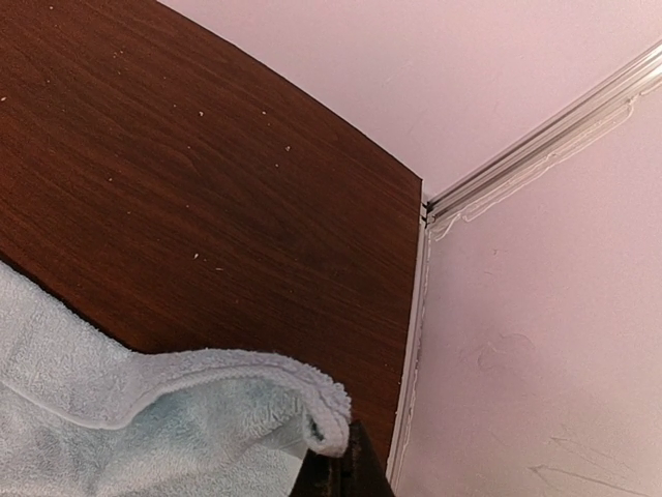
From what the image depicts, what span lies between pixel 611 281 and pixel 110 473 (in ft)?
1.473

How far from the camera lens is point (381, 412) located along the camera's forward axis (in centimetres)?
33.0

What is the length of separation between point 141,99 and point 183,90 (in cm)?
5.6

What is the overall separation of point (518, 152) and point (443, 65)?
166 mm

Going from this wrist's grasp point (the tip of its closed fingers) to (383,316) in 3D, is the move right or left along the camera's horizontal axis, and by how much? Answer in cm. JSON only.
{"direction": "right", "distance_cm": 5.1}

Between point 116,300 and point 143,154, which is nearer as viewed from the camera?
point 116,300

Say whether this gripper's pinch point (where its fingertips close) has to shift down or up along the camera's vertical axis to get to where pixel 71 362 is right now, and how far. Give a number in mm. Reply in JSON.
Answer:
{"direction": "down", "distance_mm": 27}

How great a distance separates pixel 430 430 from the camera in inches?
14.51

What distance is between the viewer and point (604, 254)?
291mm

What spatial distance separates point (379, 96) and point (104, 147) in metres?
0.360

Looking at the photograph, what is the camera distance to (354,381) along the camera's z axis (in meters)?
0.328

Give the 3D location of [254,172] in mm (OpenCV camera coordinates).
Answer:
(-87, -79, 365)

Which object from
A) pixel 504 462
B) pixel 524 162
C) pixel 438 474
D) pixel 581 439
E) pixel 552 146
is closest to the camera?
pixel 581 439

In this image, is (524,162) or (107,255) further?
(524,162)

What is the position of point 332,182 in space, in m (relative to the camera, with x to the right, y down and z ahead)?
(-0.004, -0.079, 0.430)

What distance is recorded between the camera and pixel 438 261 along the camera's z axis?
21.07 inches

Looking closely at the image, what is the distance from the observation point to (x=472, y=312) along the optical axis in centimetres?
42.2

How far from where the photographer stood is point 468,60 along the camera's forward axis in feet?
1.278

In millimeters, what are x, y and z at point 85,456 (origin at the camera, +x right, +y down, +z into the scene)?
(-167, 139, 163)

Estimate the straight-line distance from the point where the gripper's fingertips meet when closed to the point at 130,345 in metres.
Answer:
0.206

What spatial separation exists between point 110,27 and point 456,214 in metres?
0.581

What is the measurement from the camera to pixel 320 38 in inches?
16.34

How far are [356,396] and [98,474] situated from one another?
0.788 feet

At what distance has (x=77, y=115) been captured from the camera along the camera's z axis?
261 millimetres

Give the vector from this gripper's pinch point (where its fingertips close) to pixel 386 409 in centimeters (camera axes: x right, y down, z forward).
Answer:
(5.0, 11.4, 24.2)

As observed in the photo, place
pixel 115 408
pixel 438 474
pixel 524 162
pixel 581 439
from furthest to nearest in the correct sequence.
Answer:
pixel 524 162 → pixel 438 474 → pixel 581 439 → pixel 115 408

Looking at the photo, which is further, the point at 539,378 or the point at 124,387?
the point at 539,378
